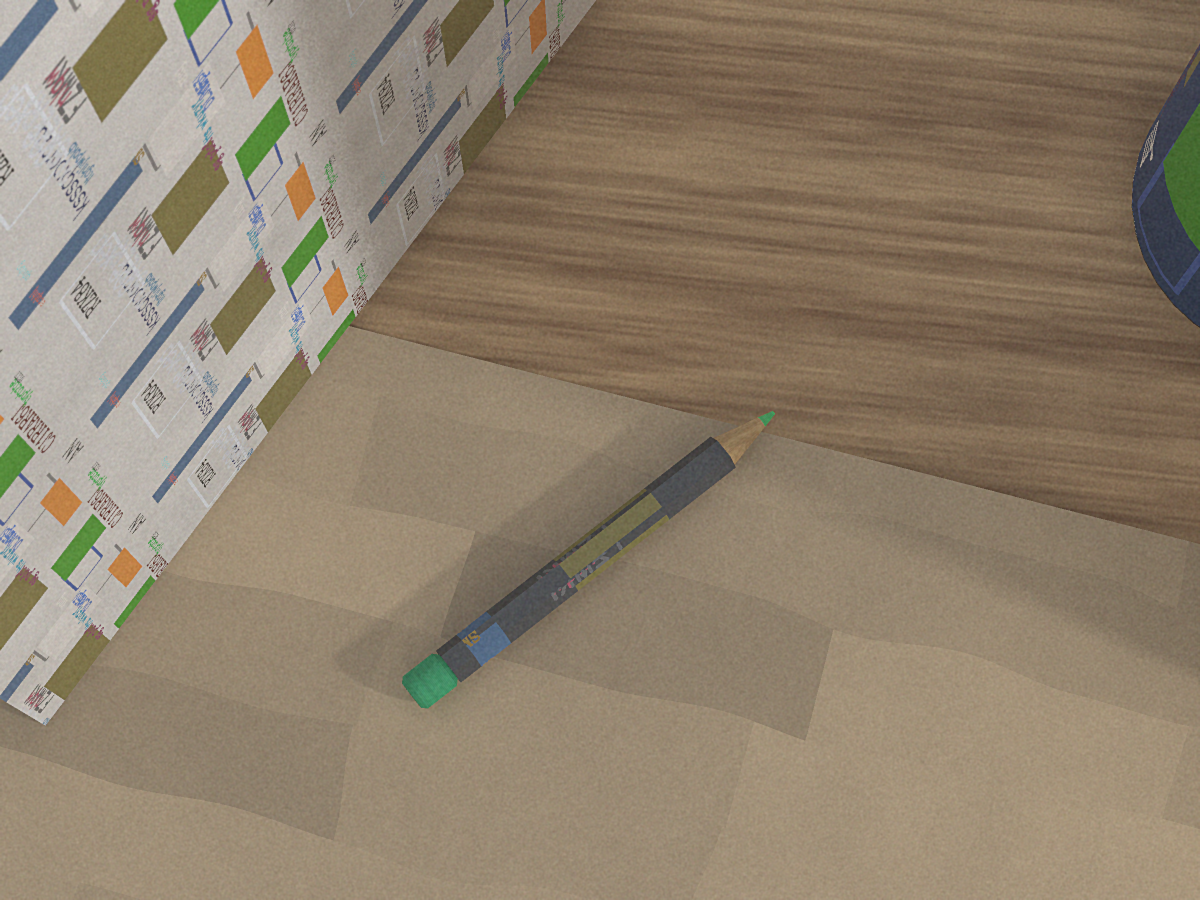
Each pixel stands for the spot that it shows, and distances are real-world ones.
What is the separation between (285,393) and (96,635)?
0.062 m

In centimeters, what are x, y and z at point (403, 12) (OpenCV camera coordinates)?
(-3.4, -7.5, 50.2)

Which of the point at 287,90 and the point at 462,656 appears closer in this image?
the point at 287,90

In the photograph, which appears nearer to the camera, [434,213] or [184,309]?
[184,309]

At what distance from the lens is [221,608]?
59.9cm

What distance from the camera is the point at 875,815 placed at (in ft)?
1.935

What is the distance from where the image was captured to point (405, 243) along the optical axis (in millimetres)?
609

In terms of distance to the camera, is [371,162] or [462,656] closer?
[371,162]

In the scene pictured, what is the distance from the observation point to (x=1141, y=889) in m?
0.587

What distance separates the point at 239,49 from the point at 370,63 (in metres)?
0.068

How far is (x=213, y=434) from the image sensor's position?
22.31 inches

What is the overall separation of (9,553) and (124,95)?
4.56 inches

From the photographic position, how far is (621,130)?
622 mm

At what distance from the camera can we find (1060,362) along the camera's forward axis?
612 millimetres

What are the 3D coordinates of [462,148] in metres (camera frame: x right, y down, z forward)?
(-0.028, -0.062, 0.601)

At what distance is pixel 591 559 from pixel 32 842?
12.6 centimetres

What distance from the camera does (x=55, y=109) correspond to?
0.387 meters
